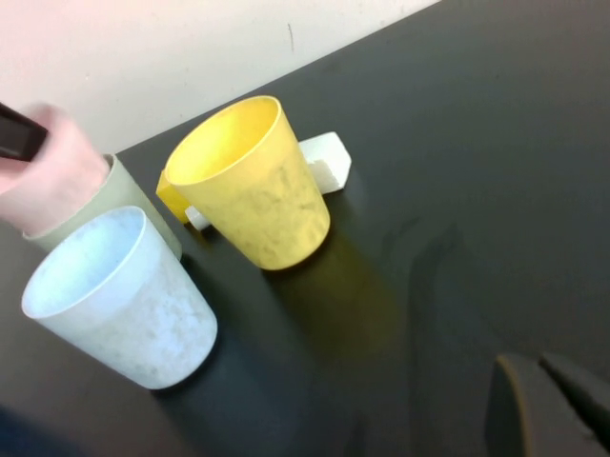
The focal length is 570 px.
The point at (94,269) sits 13.5 inches from the camera.
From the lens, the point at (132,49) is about 23.5 inches away.
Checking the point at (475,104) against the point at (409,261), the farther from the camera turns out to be the point at (475,104).
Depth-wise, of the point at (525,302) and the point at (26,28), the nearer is the point at (525,302).
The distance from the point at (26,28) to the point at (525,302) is 21.9 inches.
